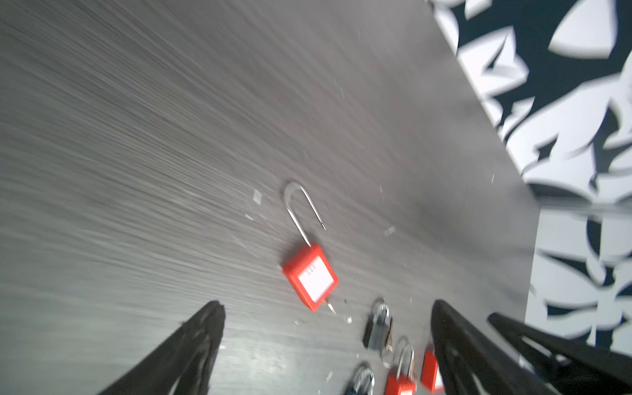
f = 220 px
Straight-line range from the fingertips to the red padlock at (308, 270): 11.7 cm.
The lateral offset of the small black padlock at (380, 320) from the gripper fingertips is 7.6 cm right.
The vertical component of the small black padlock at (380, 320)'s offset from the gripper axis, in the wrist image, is 18.7 cm down.
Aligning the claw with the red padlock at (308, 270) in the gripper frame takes 1.3 cm left and 7.0 cm down.
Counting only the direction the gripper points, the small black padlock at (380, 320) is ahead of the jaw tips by 12.5 cm.
